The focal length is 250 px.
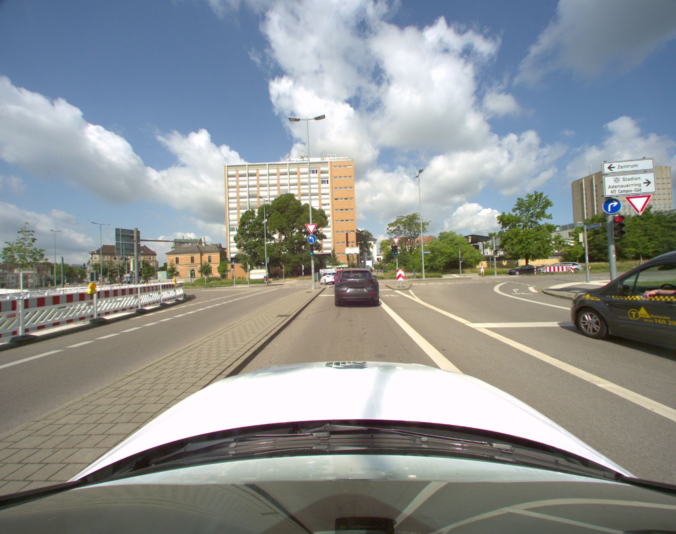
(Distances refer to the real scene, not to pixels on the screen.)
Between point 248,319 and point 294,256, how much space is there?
160 feet

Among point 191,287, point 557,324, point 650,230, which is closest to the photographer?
point 557,324

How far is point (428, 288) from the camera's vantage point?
17416 millimetres

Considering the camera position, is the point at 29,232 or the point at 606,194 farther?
the point at 29,232

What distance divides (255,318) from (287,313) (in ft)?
3.60

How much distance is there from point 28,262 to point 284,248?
39.9m

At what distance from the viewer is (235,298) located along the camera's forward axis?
50.2ft

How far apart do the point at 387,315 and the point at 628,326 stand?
509 centimetres

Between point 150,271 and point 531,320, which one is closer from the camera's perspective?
point 531,320

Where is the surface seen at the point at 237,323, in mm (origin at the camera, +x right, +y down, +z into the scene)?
(-2793, 1514, 6742)

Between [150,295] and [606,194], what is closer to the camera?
[606,194]

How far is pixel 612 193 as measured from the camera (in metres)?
9.55

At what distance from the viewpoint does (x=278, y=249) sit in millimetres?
54751

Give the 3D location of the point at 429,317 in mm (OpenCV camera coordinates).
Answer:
(2609, 1542, 7617)

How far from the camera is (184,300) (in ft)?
51.3

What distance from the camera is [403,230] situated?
73363 mm

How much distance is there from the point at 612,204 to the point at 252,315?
13803 millimetres

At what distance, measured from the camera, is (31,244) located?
60.0 ft

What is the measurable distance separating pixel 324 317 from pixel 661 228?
8293 cm

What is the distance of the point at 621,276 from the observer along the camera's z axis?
4796mm

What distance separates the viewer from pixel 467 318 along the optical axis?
7.33 meters

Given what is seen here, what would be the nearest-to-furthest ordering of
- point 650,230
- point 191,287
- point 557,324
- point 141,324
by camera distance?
point 557,324
point 141,324
point 191,287
point 650,230

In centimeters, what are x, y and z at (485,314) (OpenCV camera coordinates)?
(451, 151, 797)
